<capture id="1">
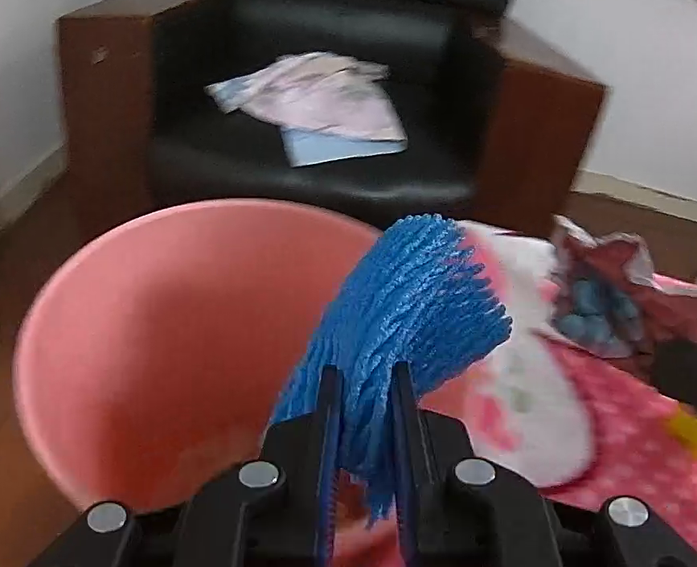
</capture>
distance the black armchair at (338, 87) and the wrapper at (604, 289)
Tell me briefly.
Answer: That's roughly 0.823 meters.
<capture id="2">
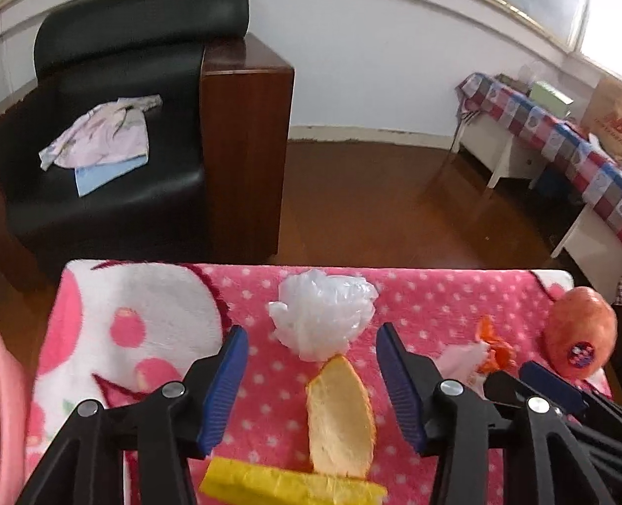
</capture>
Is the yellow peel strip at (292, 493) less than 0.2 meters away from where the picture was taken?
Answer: Yes
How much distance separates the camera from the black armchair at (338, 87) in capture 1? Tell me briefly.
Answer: Depth: 0.871 meters.
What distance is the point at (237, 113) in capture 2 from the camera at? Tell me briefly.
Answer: 0.542 meters from the camera.
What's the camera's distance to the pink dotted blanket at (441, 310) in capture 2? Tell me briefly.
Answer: Approximately 0.233 meters.
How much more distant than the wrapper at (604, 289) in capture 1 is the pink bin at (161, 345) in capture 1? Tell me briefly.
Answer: Around 0.174 meters, I think.
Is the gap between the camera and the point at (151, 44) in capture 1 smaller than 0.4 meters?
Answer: No
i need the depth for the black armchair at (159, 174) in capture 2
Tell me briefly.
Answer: Approximately 0.572 meters.
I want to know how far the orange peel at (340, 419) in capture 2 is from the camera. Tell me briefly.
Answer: 0.165 meters or so.
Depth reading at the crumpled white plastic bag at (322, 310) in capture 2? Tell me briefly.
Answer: Roughly 0.163 meters.
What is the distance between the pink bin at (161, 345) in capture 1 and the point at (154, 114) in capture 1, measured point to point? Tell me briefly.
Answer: About 0.568 meters.
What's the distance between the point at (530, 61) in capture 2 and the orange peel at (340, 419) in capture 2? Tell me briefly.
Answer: Approximately 2.146 meters.
